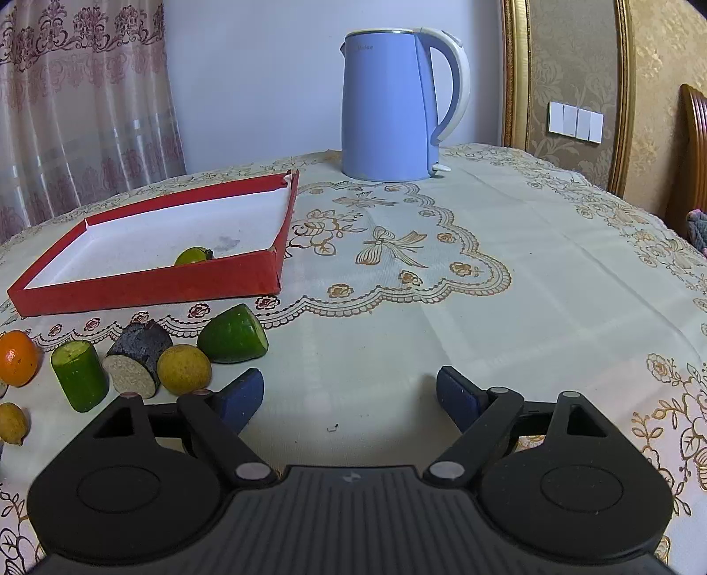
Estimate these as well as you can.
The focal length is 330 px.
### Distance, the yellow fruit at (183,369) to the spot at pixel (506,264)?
It's about 241 millimeters.

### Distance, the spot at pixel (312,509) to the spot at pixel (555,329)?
It's about 194 millimeters.

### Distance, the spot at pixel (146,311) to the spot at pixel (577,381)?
It's about 292 millimeters.

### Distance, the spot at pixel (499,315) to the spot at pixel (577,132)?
It's about 824 millimeters.

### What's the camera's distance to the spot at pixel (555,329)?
Its depth is about 182 millimeters.

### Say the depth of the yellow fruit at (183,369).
Looks like 147 millimeters.

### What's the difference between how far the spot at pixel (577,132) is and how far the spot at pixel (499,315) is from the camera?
Something like 458 millimeters.

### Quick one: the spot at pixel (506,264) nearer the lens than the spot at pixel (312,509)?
nope

